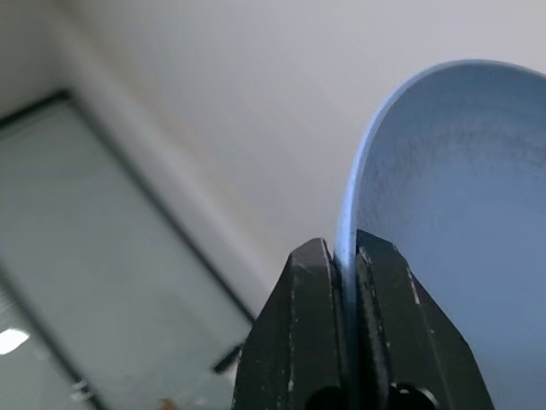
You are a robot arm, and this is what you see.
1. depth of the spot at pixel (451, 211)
0.141 m.
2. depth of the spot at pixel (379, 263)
0.076 m.
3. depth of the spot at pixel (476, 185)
0.149 m.
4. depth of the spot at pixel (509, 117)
0.160 m.
